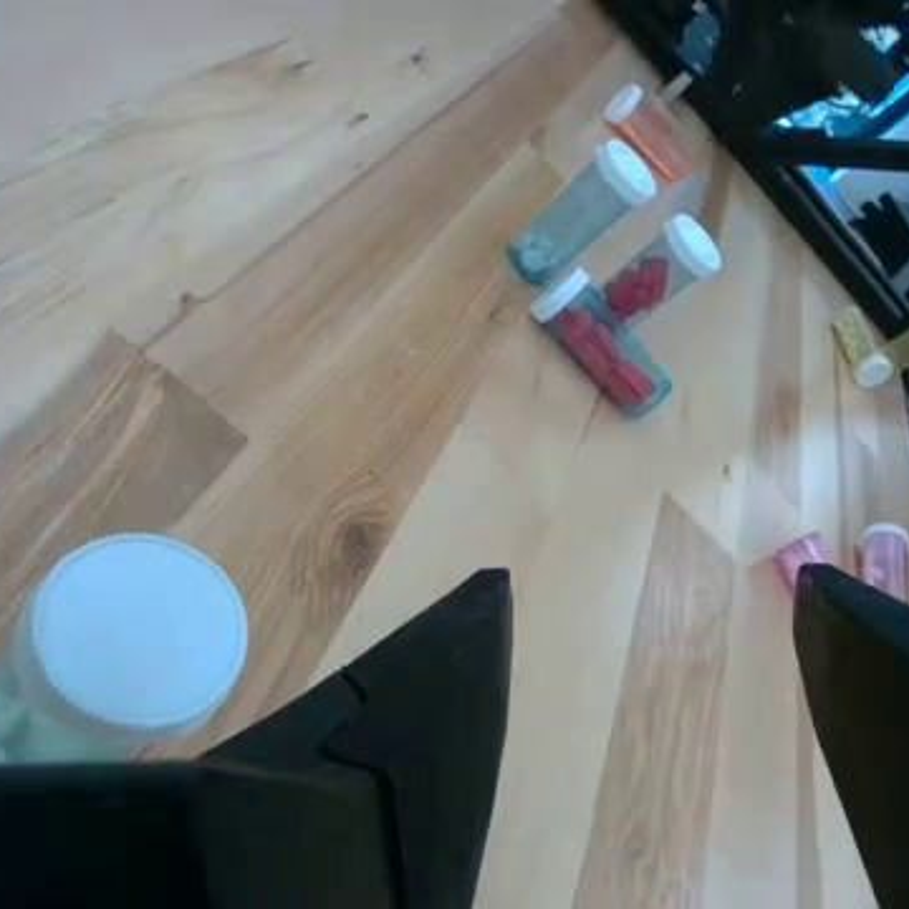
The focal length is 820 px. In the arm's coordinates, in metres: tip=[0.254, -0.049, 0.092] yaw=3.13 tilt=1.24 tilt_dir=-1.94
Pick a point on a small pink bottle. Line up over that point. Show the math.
Small pink bottle: pixel (882, 544)
Spot straight below the gripper: (264, 804)
Gap right in the picture: about 0.287 m
Gap up in the picture: about 0.201 m
Picture right, in the arm's axes = (cos(yaw), sin(yaw)) = (cos(3.13), sin(3.13)) = (-1.000, 0.012)
Picture up, in the arm's axes = (-sin(yaw), cos(yaw)) = (-0.012, -1.000)
Move = gap right * picture right + gap up * picture up = 0.287 * (-1.000, 0.012) + 0.201 * (-0.012, -1.000) = (-0.289, -0.198) m
Target = tip + move = (0.254, -0.049) + (-0.289, -0.198) = (-0.035, -0.247) m
Distance to move = sqrt((-0.289)^2 + (-0.198)^2) = 0.350 m
Lined up before the move (within 0.02 m)? 0.350 >= 0.02, so no
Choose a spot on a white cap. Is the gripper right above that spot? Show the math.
White cap: pixel (624, 167)
Spot straight below the gripper: (264, 804)
Gap right in the picture: about 0.045 m
Gap up in the picture: about 0.229 m
Picture right, in the arm's axes = (cos(yaw), sin(yaw)) = (cos(3.13), sin(3.13)) = (-1.000, 0.012)
Picture up, in the arm's axes = (-sin(yaw), cos(yaw)) = (-0.012, -1.000)
Move = gap right * picture right + gap up * picture up = 0.045 * (-1.000, 0.012) + 0.229 * (-0.012, -1.000) = (-0.048, -0.228) m
Target = tip + move = (0.254, -0.049) + (-0.048, -0.228) = (0.206, -0.277) m
Distance to move = sqrt((-0.048)^2 + (-0.228)^2) = 0.233 m
Lined up (within 0.02 m)? 0.233 >= 0.02, so no
